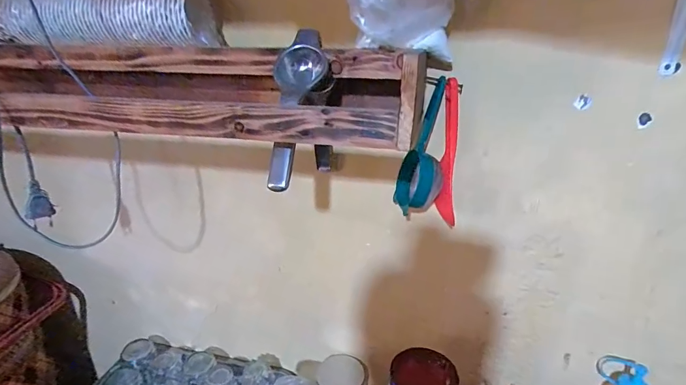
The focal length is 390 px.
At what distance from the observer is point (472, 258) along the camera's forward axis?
62.0 cm

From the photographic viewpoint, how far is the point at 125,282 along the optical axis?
86.0 cm

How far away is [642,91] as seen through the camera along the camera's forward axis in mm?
479

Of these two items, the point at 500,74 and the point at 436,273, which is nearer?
the point at 500,74

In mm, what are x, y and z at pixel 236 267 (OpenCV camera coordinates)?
(-205, 145, 742)

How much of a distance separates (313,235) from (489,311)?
0.321 m

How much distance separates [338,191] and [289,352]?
0.383m

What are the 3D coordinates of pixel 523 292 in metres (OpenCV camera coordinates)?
(0.290, 0.161, 0.619)

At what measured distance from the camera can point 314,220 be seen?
65.3 centimetres

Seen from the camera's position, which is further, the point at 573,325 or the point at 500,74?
the point at 573,325

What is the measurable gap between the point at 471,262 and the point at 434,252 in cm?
6.0

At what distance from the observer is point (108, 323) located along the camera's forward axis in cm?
89.0

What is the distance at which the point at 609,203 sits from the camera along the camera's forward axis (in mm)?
537

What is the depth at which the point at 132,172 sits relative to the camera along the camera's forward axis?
0.687 metres

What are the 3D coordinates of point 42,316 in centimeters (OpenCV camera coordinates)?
(-60.3, 24.9, 77.4)

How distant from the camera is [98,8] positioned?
53.4 centimetres

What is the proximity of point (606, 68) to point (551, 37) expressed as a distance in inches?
3.95

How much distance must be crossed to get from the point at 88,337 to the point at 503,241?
925 millimetres

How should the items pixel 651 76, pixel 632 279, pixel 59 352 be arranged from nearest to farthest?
pixel 651 76 → pixel 632 279 → pixel 59 352

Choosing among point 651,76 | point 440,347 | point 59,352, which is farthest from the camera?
point 59,352

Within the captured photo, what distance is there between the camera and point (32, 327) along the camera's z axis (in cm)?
75.6

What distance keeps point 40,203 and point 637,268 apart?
856 mm

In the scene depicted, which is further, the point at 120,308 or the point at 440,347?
the point at 120,308
